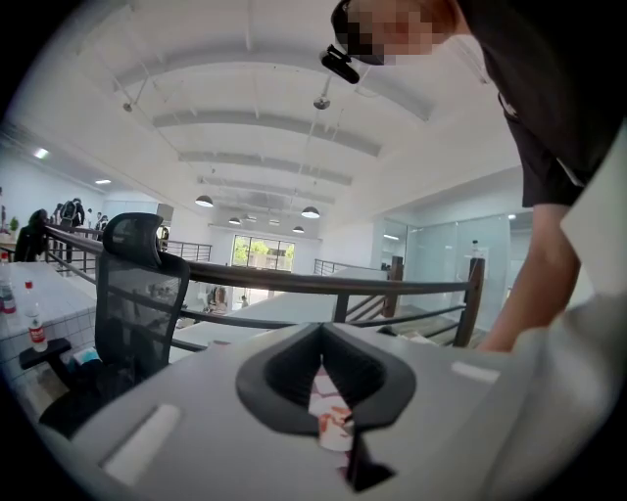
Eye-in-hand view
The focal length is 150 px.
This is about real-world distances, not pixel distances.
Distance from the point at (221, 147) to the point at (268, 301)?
4.02 m or so.
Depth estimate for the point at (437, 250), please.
Maybe 3.19 m.
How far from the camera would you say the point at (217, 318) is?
0.52 m or so.
